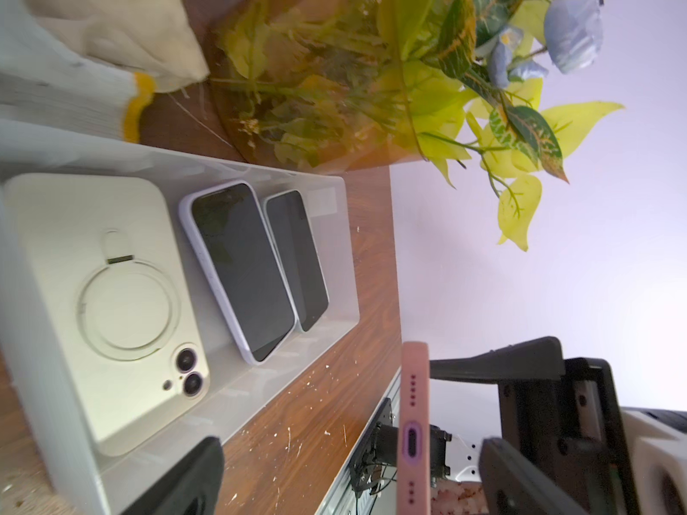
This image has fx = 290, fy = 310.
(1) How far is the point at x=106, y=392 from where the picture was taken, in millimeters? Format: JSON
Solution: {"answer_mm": 173}
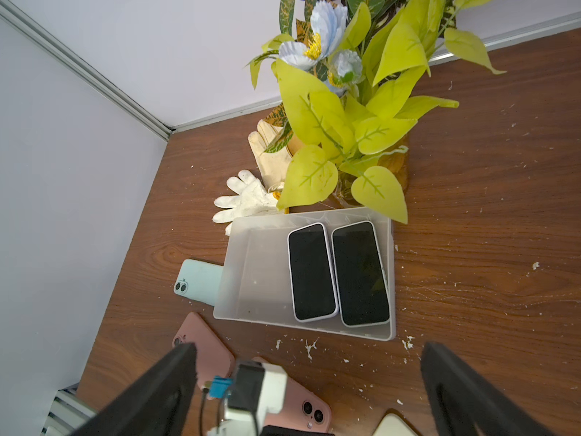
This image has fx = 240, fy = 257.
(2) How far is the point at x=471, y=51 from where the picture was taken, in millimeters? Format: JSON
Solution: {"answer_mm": 202}
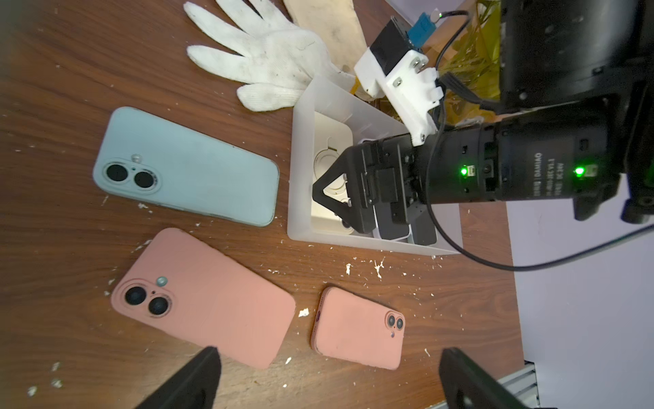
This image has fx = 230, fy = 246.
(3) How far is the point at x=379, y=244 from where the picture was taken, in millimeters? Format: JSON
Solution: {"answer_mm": 312}
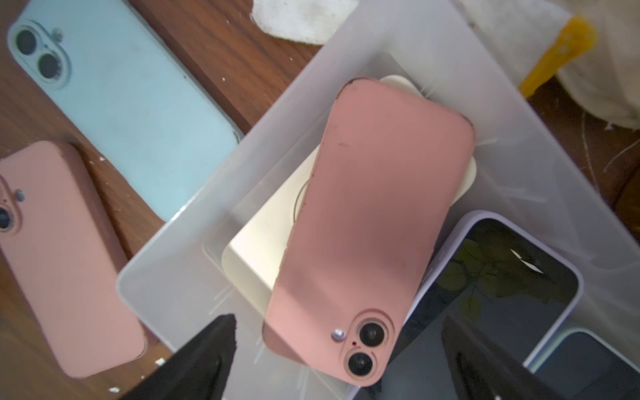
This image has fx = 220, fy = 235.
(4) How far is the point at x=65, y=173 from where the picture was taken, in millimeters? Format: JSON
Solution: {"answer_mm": 156}
